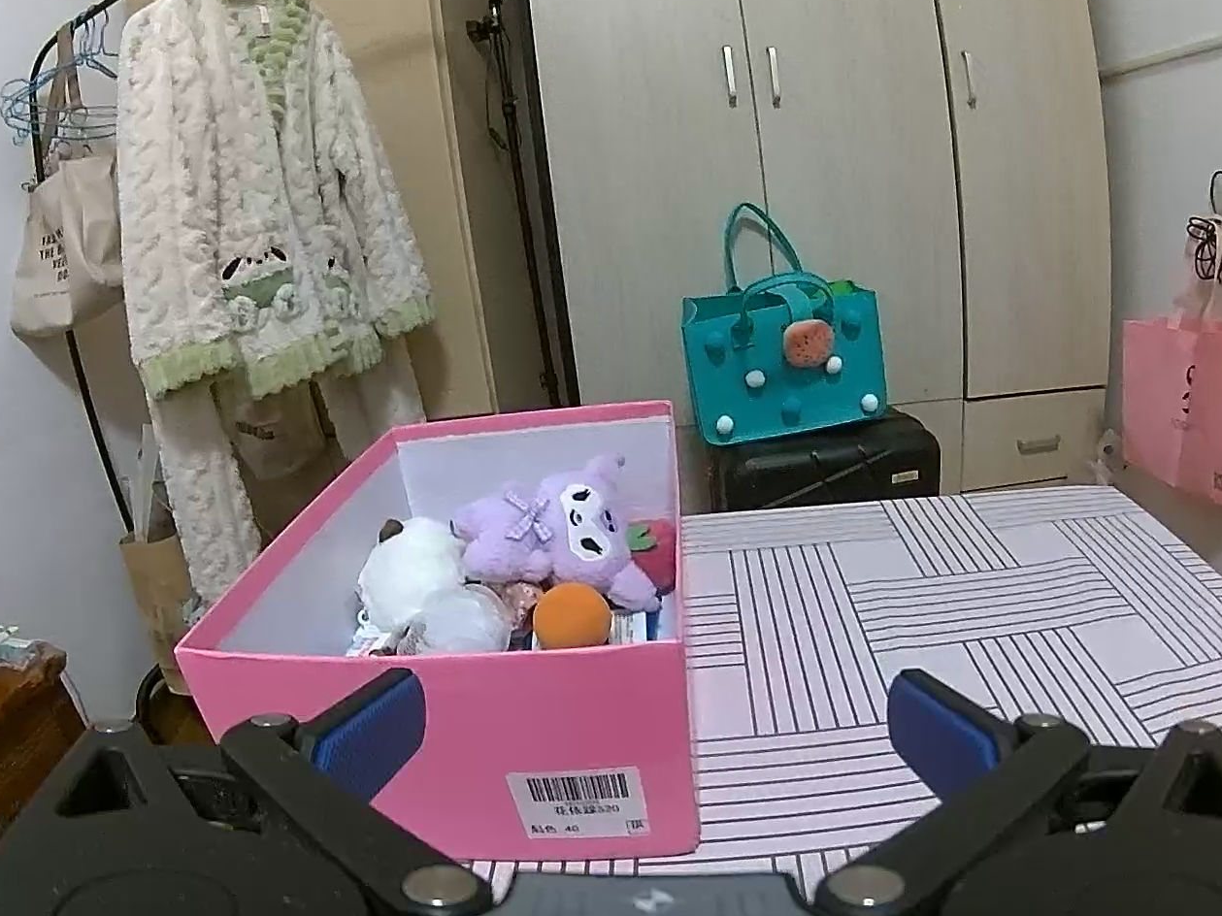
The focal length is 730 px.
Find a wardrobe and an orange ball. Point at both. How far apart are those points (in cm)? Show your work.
Wardrobe: pixel (835, 150), depth ≈ 107.8 cm
Orange ball: pixel (575, 616), depth ≈ 36.8 cm
Difference across the image ≈ 73.8 cm
Depth difference = 107.8 − 36.8 = 71.0 cm
Straight-line distance = √(difference across the image² + depth difference²) = √(73.8² + 71.0²) = 102.4 cm
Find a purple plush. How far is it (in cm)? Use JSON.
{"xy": [563, 524], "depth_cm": 40.4}
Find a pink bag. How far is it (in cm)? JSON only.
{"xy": [1194, 403], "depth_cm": 88.8}
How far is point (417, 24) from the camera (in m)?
1.048
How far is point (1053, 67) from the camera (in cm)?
100.2
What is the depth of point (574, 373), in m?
1.219
